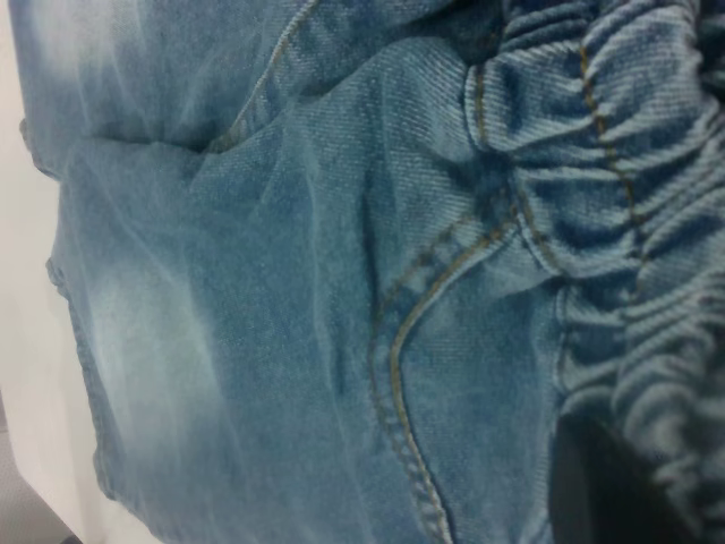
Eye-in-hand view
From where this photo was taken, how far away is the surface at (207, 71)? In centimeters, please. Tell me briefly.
Around 26.3 cm.
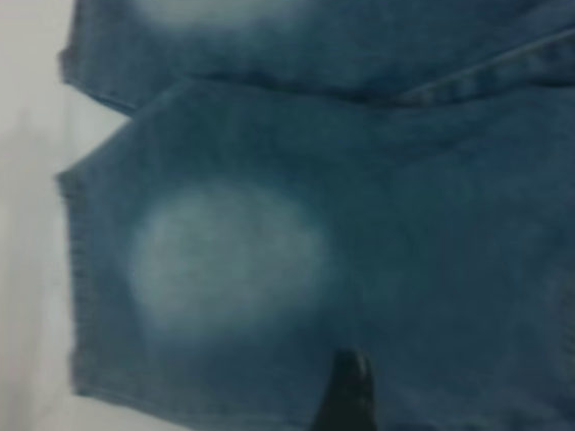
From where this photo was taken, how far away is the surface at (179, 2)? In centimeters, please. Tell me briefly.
Around 42.6 cm.
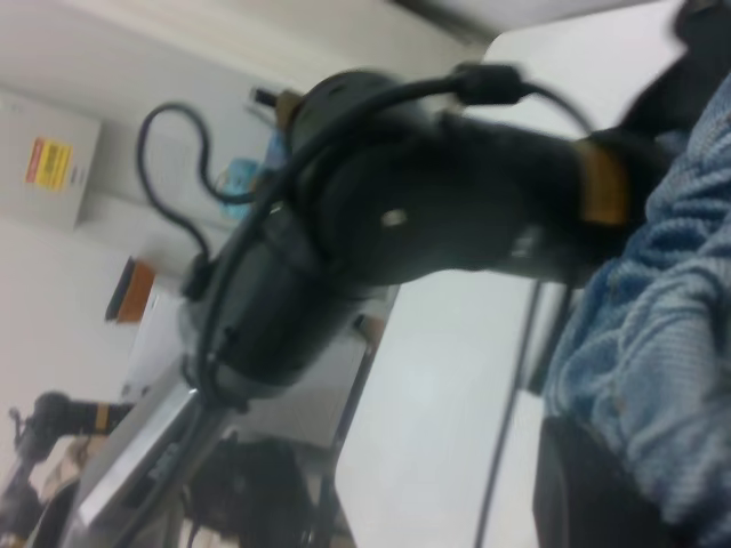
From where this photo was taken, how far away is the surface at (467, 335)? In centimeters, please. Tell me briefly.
Around 65.2 cm.
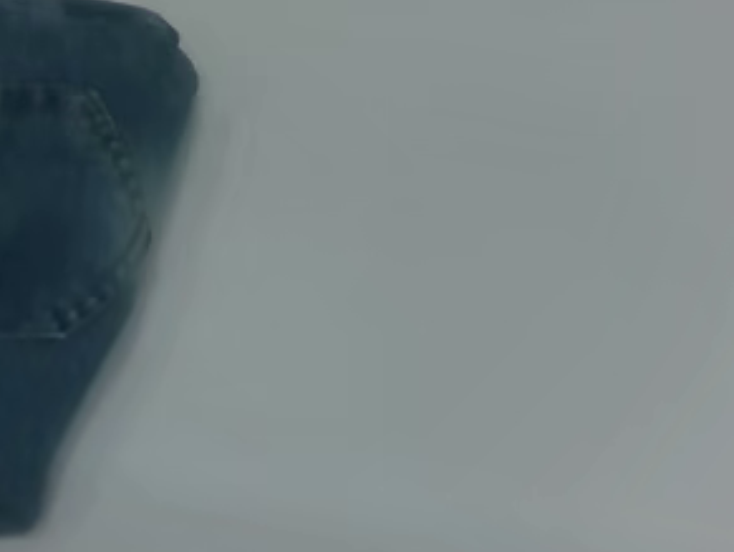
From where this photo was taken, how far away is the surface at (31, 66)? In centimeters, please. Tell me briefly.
Around 58.5 cm.
